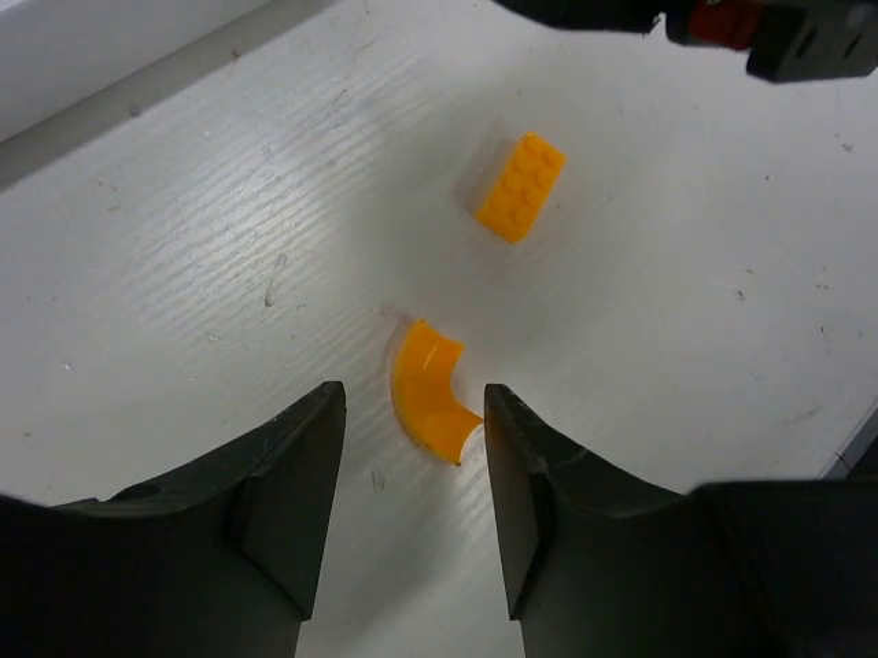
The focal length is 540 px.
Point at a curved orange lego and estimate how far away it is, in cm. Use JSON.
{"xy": [434, 418], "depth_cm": 15.7}
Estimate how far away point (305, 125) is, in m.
0.159
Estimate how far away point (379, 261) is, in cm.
16.2
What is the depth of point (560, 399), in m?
0.176
